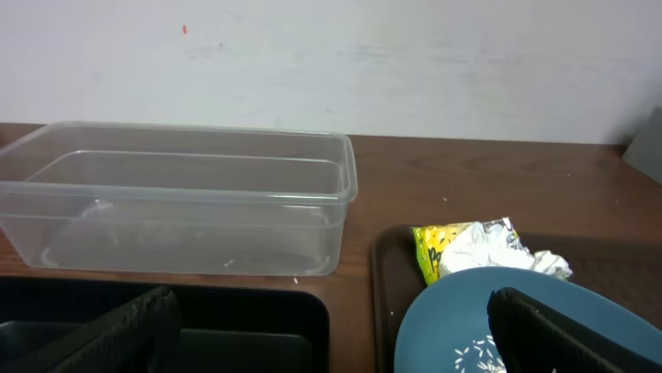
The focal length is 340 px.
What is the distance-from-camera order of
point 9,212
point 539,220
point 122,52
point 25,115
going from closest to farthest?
point 9,212 < point 539,220 < point 122,52 < point 25,115

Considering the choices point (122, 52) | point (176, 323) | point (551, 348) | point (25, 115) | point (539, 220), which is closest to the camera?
point (551, 348)

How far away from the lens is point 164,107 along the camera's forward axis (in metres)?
0.582

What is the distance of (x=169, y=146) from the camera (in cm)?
37.1

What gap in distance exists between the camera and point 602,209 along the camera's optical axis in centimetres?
45.4

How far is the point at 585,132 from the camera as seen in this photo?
0.641 metres

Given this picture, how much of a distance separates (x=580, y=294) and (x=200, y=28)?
0.583m

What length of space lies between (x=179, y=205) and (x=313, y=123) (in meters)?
0.374

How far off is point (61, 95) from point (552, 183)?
2.663 ft

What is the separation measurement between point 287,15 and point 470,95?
34.1 cm

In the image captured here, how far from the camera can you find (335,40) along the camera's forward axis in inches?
21.25

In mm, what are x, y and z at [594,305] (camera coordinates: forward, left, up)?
(251, -197, -89)

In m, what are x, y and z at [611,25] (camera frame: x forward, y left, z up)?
(0.546, -0.457, 0.266)

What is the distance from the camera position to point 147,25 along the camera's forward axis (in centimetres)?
51.7

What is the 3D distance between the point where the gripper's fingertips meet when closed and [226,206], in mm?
198

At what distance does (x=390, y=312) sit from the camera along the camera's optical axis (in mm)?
289

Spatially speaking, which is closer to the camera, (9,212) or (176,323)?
(176,323)

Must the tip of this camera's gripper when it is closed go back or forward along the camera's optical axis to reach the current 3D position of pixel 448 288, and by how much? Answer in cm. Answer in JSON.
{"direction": "forward", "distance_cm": 16.4}

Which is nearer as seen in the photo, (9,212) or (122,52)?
(9,212)

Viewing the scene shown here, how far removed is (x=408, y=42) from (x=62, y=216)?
510mm

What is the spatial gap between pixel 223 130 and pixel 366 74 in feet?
0.980

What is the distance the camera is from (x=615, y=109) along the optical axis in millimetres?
620

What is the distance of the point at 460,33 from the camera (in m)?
0.543

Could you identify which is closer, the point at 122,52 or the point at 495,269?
the point at 495,269

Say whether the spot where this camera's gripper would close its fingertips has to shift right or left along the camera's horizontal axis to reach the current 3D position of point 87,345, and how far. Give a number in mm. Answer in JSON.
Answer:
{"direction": "left", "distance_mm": 45}

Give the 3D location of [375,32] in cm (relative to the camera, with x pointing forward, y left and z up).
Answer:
(53.6, -6.8, 24.8)

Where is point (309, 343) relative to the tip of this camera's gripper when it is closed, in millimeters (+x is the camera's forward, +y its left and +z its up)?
(164, 17, -87)
